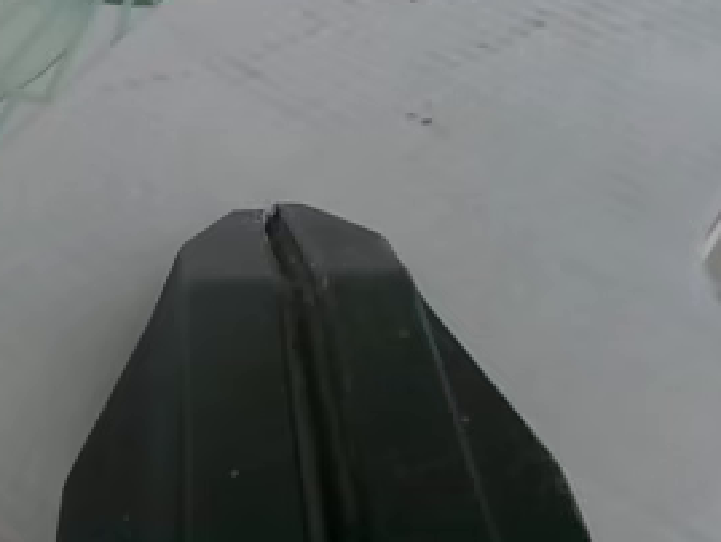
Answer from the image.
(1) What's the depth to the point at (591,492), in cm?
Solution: Roughly 9.5 centimetres.
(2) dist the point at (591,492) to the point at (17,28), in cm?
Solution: The distance is about 8.2 centimetres.
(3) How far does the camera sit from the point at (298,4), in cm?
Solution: Somewhere near 12.4 centimetres.
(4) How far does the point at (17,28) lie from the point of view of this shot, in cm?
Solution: The depth is 12.1 centimetres.
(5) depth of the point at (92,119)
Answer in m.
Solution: Maybe 0.113 metres.
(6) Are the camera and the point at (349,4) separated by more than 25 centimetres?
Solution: No
